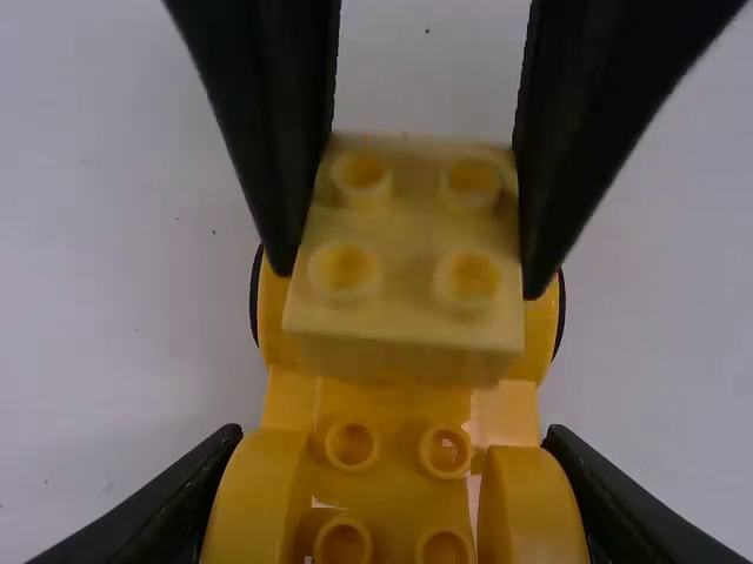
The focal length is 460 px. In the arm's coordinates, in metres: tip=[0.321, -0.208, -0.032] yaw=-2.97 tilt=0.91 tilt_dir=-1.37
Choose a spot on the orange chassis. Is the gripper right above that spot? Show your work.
Orange chassis: pixel (398, 468)
Going straight down, the gripper lands at: (388, 452)
Gap right in the image ≈ 0.002 m
Gap up in the image ≈ -0.004 m
Image right, in the arm's axes = (cos(yaw), sin(yaw)) = (cos(-2.97), sin(-2.97)) = (-0.985, -0.171)
Image up, in the arm's axes = (-sin(yaw), cos(yaw)) = (0.171, -0.985)
Move = gap right * image right + gap up * image up = 0.002 * (-0.985, -0.171) + (-0.004) * (0.171, -0.985) = (-0.003, 0.004) m
Target = tip + move = (0.321, -0.208) + (-0.003, 0.004) = (0.318, -0.204) m
Length of the move = sqrt((-0.003)^2 + 0.004^2) = 0.005 m
Lined up (within 0.02 m)? 0.005 < 0.02, so yes
